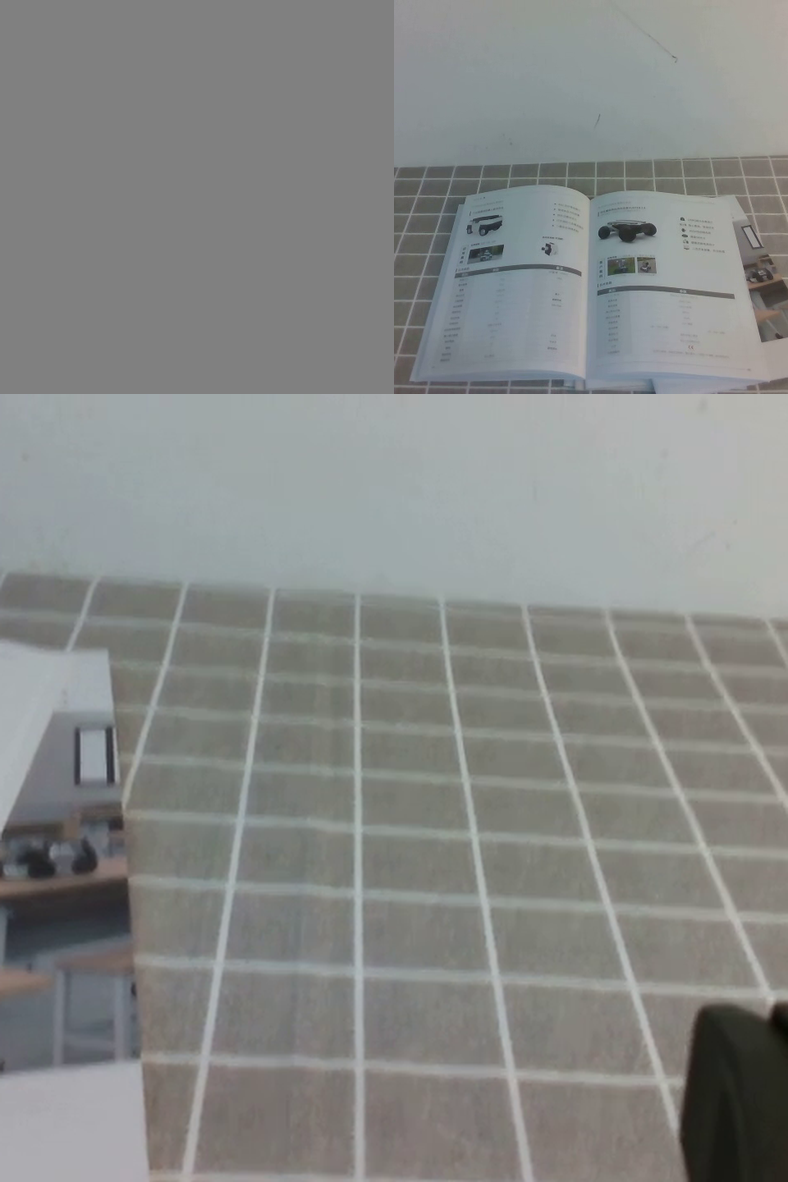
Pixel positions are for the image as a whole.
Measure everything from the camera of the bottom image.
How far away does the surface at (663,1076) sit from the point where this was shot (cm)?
Approx. 32.4 cm.
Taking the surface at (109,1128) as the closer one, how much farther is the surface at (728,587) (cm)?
Approx. 31.7 cm.
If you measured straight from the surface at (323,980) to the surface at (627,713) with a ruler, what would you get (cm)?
Approx. 24.2 cm.
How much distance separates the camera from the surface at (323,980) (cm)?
Approx. 34.0 cm.
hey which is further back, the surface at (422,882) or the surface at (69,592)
The surface at (69,592).
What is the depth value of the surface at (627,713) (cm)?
Approx. 50.7 cm.
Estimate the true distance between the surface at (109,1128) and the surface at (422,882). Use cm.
Approx. 15.3 cm.
